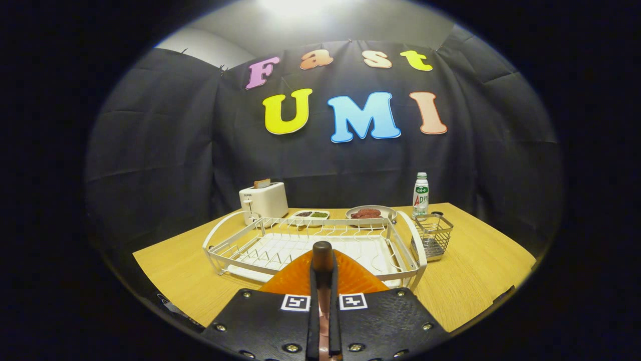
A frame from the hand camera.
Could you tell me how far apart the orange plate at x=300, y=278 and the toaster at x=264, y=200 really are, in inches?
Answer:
About 19.5 inches.
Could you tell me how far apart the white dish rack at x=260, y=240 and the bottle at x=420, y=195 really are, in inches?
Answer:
About 21.9 inches.
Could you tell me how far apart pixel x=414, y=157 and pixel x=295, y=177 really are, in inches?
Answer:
About 24.4 inches.
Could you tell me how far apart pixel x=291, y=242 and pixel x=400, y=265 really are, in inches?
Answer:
About 11.8 inches.
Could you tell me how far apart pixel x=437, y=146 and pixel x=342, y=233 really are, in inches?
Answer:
About 27.8 inches.
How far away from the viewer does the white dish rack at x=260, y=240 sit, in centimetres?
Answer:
About 44.3 centimetres.
